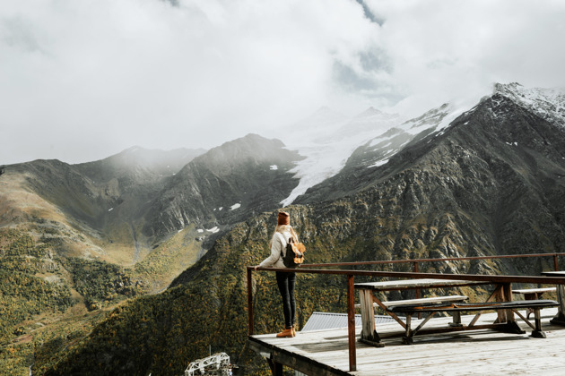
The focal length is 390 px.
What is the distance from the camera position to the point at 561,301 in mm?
7777

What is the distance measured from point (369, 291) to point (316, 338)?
61.3 inches

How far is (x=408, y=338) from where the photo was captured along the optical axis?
662cm

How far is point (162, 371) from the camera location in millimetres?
79812

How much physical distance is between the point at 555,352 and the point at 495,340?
3.37ft

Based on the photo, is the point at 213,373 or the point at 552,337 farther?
the point at 213,373

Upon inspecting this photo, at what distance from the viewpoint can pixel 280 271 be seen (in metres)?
7.53

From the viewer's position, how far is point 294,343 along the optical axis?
7016 mm

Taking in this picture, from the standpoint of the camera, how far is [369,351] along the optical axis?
6086 mm

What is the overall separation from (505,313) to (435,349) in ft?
8.00

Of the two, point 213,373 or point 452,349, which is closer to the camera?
point 452,349

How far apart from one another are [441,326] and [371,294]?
2409 millimetres

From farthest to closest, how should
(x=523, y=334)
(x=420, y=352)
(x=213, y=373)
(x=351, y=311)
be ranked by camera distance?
(x=213, y=373) → (x=523, y=334) → (x=420, y=352) → (x=351, y=311)

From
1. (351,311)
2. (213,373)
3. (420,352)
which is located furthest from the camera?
(213,373)

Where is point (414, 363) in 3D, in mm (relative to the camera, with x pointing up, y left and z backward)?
(-2347, -1771, -5246)

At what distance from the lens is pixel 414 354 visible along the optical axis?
579 cm

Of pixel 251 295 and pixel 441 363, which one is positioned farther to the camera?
pixel 251 295

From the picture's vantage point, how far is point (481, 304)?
6207 millimetres

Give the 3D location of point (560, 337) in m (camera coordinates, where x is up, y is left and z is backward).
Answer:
(-2.60, -4.84, -6.83)

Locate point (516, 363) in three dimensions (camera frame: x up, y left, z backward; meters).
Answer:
(-2.31, -3.06, -5.14)

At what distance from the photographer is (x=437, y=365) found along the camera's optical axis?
5098mm

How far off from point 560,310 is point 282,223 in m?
5.93

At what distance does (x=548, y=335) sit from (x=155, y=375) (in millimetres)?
86249
